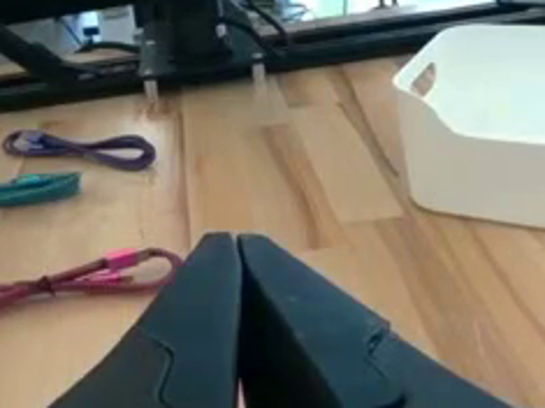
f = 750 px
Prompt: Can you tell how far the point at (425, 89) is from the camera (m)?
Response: Close to 0.516 m.

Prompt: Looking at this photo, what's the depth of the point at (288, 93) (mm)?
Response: The depth is 696 mm.

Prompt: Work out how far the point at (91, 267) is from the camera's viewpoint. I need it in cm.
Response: Looks like 43.9 cm.

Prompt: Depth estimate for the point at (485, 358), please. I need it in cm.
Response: Around 36.8 cm.

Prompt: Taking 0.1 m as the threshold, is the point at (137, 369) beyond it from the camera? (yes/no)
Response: No

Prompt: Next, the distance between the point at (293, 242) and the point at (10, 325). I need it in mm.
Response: That's roughly 173 mm.

